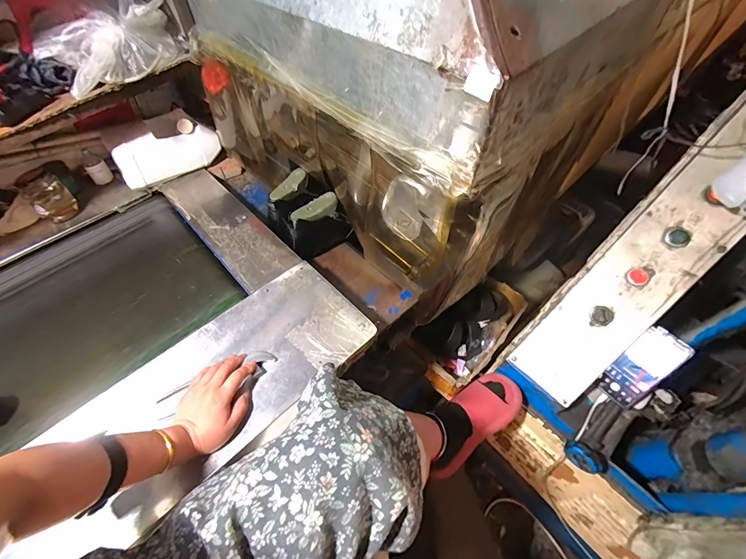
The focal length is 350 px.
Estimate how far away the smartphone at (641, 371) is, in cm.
65.3
